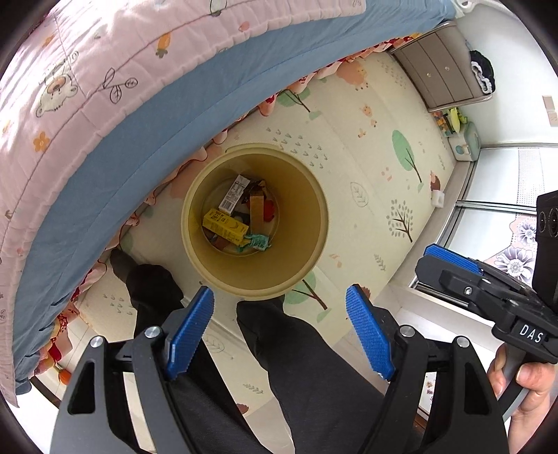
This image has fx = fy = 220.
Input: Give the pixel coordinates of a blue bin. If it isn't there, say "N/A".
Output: N/A
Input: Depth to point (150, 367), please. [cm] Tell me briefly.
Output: Estimated at 5.2 centimetres.
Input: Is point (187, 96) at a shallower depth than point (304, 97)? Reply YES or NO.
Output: YES
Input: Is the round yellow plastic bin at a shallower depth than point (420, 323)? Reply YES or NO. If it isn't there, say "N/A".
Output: YES
